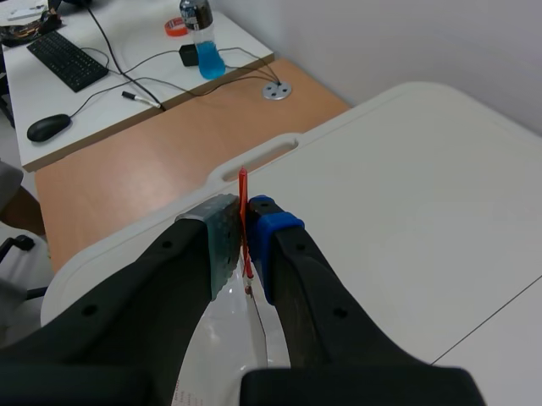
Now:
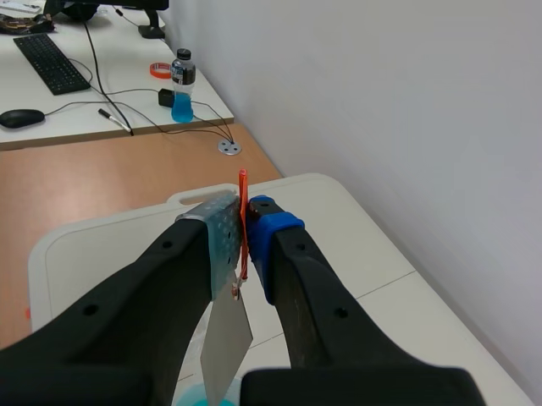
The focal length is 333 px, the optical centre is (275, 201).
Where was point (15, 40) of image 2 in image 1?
[28, 47]
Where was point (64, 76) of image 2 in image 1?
[80, 68]
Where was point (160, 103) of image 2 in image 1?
[185, 64]
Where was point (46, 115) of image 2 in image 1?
[71, 117]
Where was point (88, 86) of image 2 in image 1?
[106, 71]
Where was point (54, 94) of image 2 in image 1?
[75, 91]
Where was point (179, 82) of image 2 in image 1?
[195, 27]
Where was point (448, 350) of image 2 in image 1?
out of view
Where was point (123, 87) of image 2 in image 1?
[141, 59]
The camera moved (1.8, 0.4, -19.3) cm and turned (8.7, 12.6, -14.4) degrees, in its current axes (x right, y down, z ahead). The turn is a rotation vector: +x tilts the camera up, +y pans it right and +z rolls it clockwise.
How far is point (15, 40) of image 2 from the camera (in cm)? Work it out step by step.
In image 1: (28, 47)
Lens distortion: small
Corrected for the turn = (28, 47) rotated by (-8.7, -12.6, 14.4) degrees = (-31, 10)
Disparity in x = -31 - 15 = -46 px
Pixels from centre = -31 - 275 = -306 px
Depth = (focal length * move right - pixels from centre * move ahead) / disparity = (333 * 1.8 - (-306) * (-19.3)) / (-46) = (599.4 - 5905.8) / (-46) = -5306.4 / (-46) = 115.4 cm
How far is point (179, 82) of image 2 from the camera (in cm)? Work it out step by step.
In image 1: (195, 27)
Lens distortion: small
Corrected for the turn = (195, 27) rotated by (-8.7, -12.6, 14.4) degrees = (162, 55)
Disparity in y = 55 - 82 = -27 px
Pixels from centre = 55 - 201 = -146 px
Depth = (focal length * move down - pixels from centre * move ahead) / disparity = (333 * 0.4 - (-146) * (-19.3)) / (-27) = (133.2 - 2817.8) / (-27) = -2684.6 / (-27) = 99.4 cm
